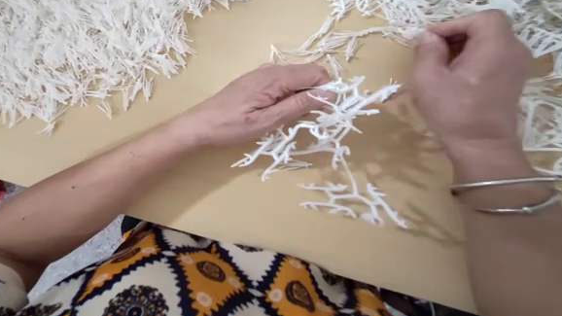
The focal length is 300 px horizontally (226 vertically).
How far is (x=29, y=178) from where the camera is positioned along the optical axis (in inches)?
10.80

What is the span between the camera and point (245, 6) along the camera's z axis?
287 millimetres

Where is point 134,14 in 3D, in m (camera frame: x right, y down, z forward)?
(-0.142, -0.187, 0.249)

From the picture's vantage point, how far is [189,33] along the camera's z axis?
28.1 cm

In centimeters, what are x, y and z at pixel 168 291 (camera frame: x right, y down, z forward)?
(-7.3, 10.8, 20.7)

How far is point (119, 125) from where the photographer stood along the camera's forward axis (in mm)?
283

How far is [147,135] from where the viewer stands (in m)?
0.248

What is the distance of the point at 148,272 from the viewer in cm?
21.7

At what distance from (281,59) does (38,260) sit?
1.064 ft

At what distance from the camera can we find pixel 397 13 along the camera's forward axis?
0.996 feet

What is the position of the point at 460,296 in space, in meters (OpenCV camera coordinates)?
(0.137, 0.143, 0.346)

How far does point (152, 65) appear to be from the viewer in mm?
275

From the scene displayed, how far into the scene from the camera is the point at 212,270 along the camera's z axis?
0.256m
